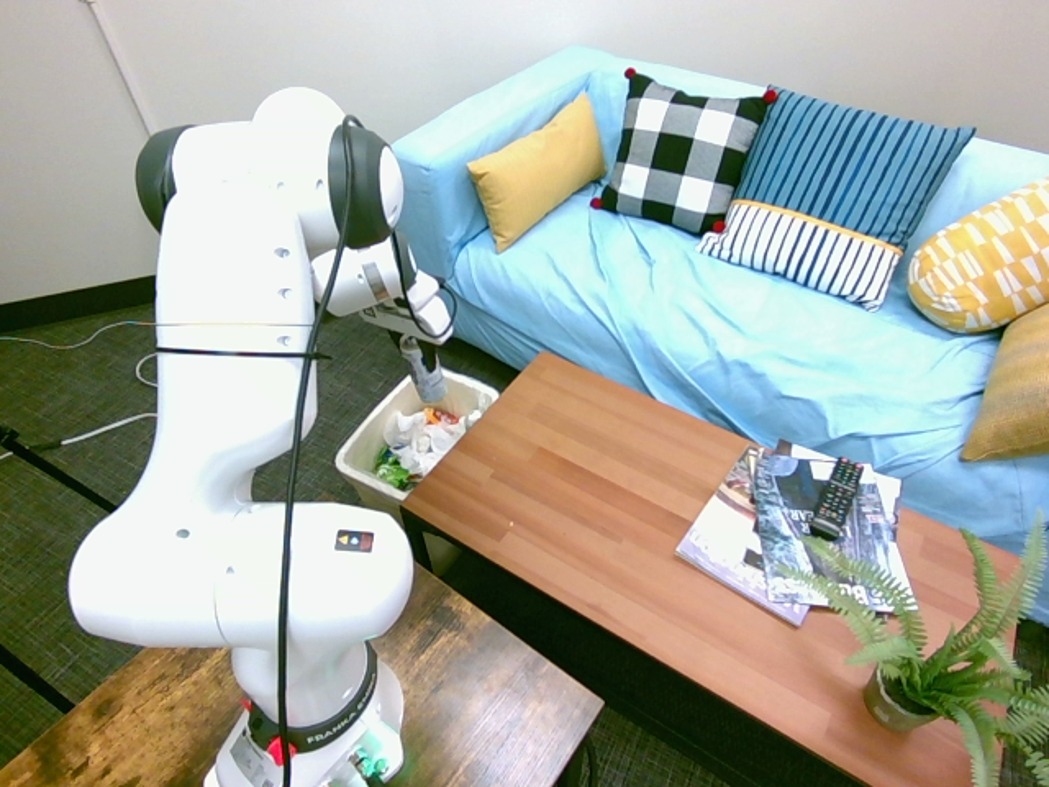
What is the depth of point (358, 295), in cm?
93.1
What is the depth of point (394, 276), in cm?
93.2
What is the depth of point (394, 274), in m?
0.930
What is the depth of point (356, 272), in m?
0.919
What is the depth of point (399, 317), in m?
1.108
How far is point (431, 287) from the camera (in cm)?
105.3
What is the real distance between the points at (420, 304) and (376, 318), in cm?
15.5
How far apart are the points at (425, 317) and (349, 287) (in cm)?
15.7
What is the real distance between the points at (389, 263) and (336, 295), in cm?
8.7
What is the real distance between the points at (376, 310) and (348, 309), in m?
0.198
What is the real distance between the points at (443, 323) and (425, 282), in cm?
7.3
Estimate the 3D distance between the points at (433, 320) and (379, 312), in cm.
13.1
